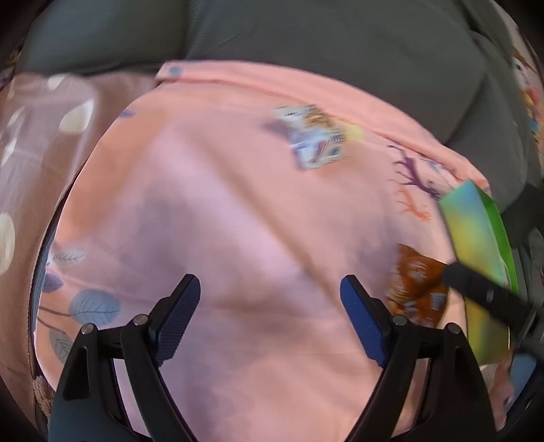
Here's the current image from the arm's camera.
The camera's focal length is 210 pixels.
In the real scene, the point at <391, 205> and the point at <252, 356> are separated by 8.4 in, point to point.
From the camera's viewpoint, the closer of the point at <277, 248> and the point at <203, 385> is the point at <203, 385>.
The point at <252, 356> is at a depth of 4.4 in.
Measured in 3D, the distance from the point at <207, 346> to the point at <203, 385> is 1.1 in.
